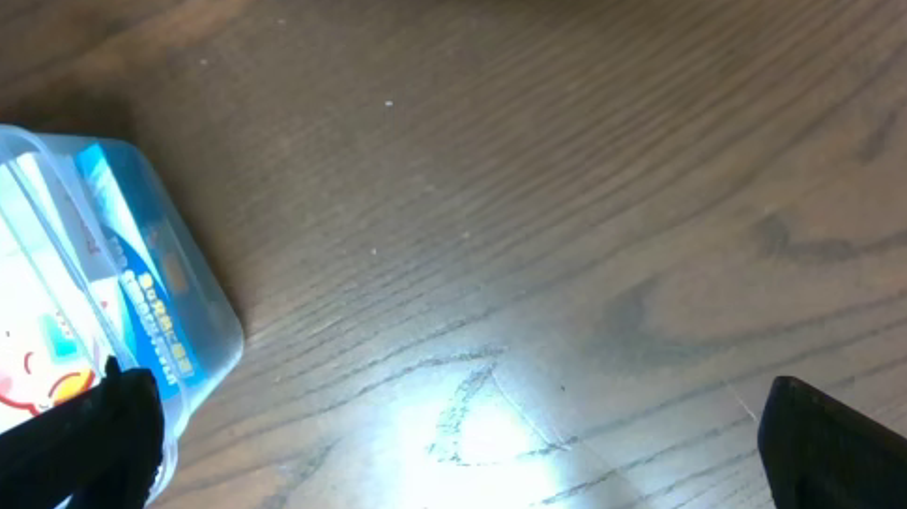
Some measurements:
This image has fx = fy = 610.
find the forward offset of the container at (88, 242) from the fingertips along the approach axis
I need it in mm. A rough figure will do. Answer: 117 mm.
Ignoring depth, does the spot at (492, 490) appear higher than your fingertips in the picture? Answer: No.
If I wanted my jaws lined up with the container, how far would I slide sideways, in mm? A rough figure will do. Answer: Left by 133 mm.
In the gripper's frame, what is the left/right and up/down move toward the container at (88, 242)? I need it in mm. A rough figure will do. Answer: Left by 133 mm, then down by 32 mm.
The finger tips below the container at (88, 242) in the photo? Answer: Yes.
